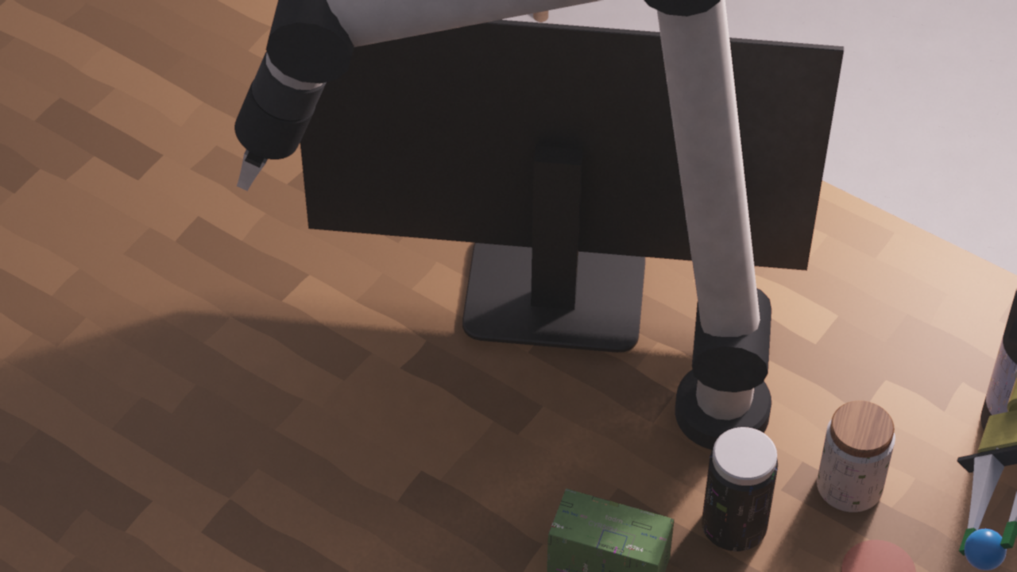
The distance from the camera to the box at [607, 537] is 2.6 m.
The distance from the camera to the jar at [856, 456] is 2.6 m.
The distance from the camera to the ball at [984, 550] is 2.2 m.
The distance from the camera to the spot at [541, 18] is 4.1 m.
